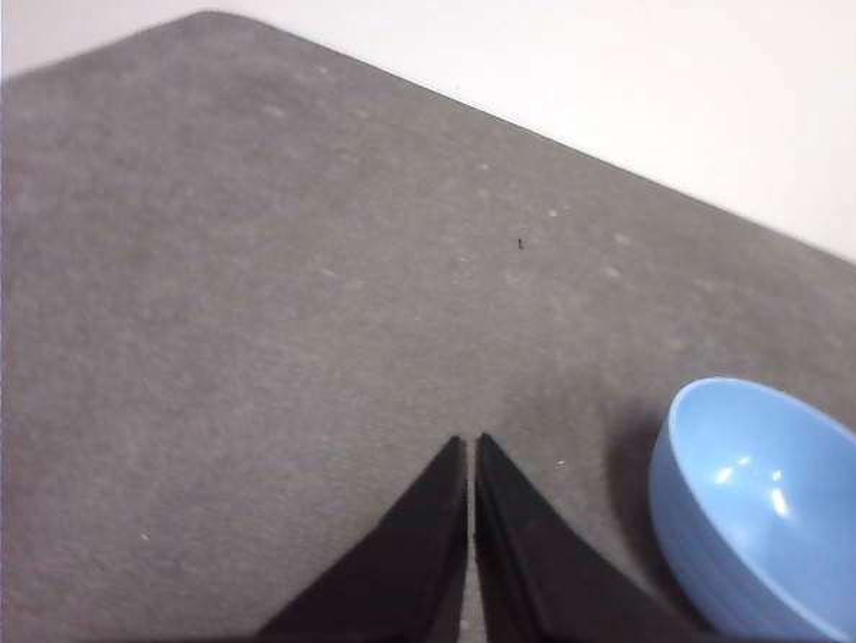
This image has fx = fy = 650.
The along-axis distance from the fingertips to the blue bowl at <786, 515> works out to 6.0in.
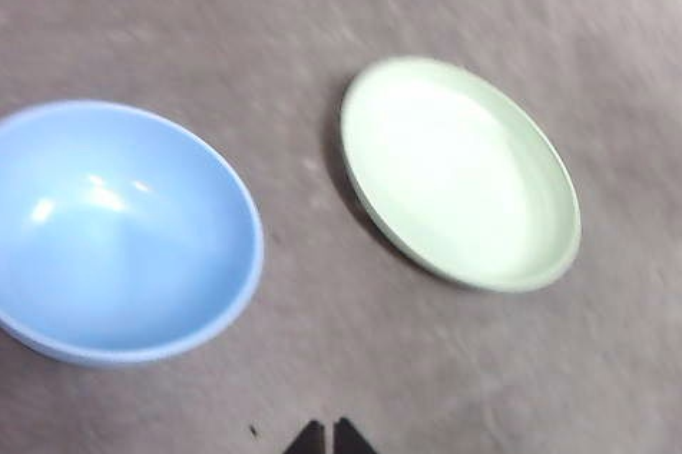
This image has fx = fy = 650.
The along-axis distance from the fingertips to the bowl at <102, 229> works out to 8.8in.
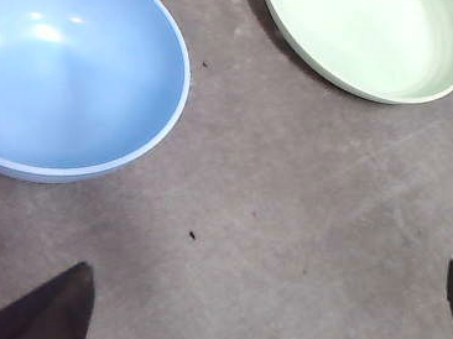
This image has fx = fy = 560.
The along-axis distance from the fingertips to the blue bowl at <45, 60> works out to 8.6in.
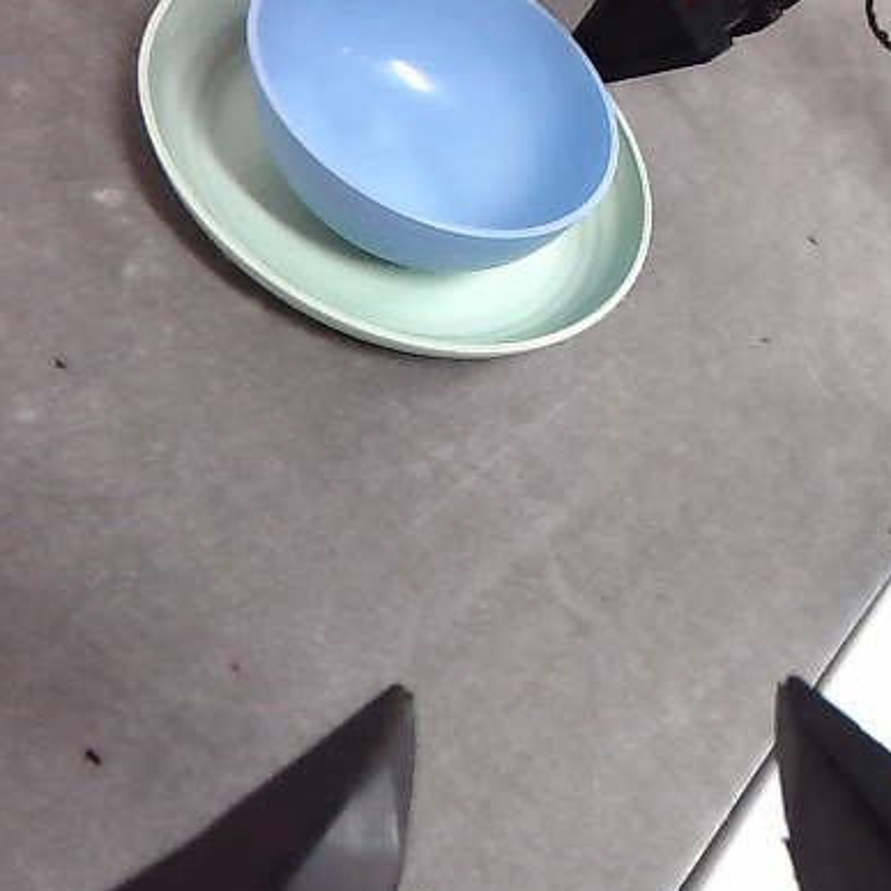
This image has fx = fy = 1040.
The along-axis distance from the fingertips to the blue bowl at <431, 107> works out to 14.3in.
